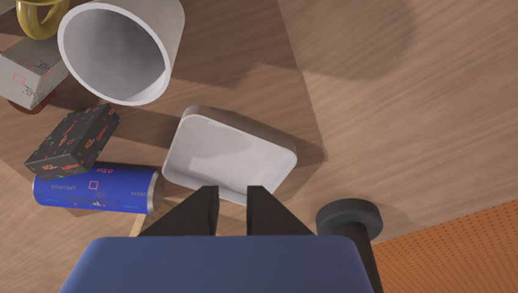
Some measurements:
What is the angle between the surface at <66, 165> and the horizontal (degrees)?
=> about 0°
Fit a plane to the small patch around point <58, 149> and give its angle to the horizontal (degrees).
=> about 90°
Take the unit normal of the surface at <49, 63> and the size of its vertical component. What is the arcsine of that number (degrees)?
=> about 0°
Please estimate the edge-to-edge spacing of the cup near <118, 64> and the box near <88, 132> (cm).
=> about 8 cm
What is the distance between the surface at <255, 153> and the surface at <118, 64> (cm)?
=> about 17 cm
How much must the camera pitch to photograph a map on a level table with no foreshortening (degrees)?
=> about 42°
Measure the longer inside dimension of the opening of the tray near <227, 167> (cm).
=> about 13 cm
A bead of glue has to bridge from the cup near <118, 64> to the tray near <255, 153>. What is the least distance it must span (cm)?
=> about 7 cm
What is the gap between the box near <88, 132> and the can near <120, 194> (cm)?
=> about 4 cm
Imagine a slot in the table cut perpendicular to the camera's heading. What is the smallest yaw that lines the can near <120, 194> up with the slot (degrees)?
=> about 5°
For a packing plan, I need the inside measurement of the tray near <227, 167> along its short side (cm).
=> about 11 cm
